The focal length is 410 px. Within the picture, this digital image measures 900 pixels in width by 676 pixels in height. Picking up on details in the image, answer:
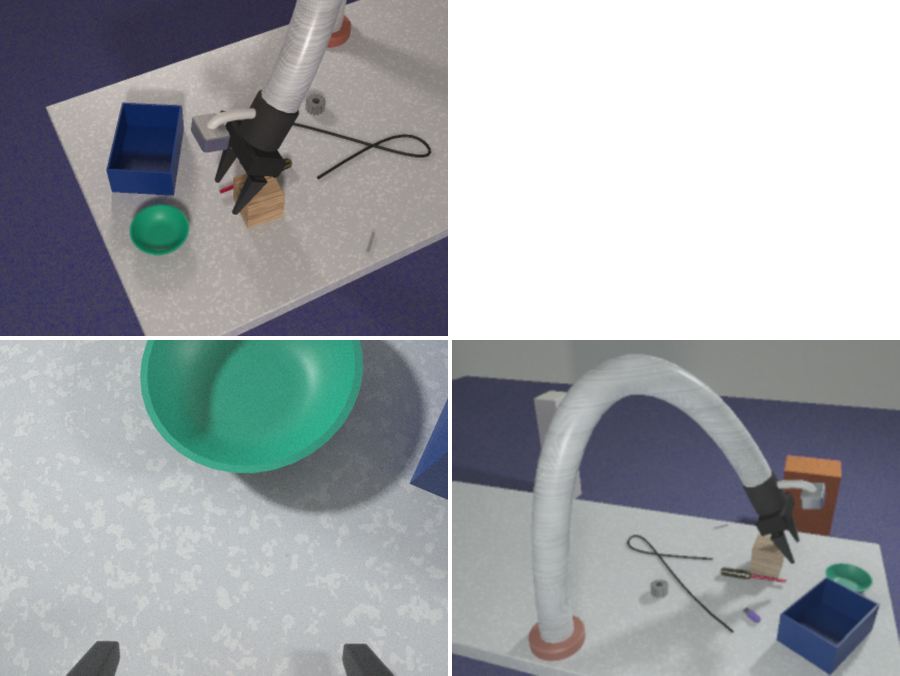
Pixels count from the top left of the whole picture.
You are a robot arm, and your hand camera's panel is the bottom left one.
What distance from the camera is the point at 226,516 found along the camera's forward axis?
178 millimetres

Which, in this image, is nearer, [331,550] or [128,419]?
[331,550]

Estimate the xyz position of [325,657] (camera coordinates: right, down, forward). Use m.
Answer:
(0.040, 0.058, 0.162)

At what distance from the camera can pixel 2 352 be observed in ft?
0.69

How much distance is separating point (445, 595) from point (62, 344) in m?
0.21

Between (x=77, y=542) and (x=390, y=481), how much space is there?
13.8 centimetres

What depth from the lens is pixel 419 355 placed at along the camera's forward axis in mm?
181

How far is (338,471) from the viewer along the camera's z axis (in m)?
0.18

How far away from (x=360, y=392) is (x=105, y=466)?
0.12 m

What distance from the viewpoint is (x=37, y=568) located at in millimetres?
185

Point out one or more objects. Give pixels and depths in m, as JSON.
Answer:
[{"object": "bowl", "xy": [249, 397], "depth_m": 0.183}]

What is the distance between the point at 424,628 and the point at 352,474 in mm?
66

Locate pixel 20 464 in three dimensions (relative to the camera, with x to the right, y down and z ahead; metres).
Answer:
(-0.096, -0.020, 0.196)

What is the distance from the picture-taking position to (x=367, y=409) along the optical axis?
17.9 cm

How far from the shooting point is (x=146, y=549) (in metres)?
0.18

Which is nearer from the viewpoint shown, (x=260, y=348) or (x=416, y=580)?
(x=416, y=580)

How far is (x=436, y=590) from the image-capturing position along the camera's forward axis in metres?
0.16
